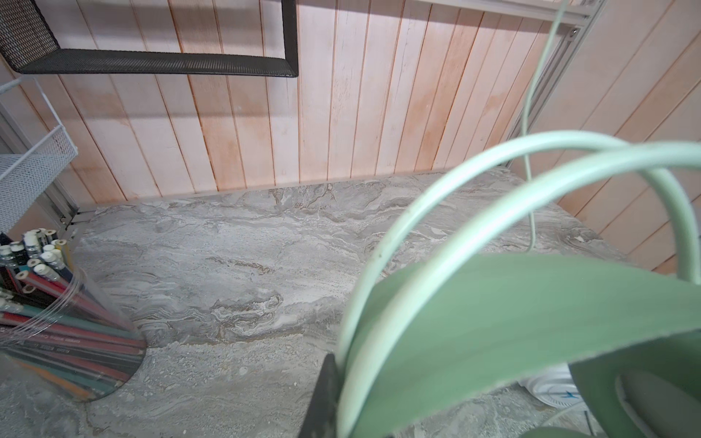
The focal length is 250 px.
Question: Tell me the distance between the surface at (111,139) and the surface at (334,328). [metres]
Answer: 0.539 m

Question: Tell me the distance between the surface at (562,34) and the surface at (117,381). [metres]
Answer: 1.107 m

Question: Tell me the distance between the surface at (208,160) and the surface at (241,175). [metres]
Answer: 0.076 m

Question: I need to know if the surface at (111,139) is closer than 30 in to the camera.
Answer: yes

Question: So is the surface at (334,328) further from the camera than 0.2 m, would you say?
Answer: yes

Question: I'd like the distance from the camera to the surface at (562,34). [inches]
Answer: 25.0 in

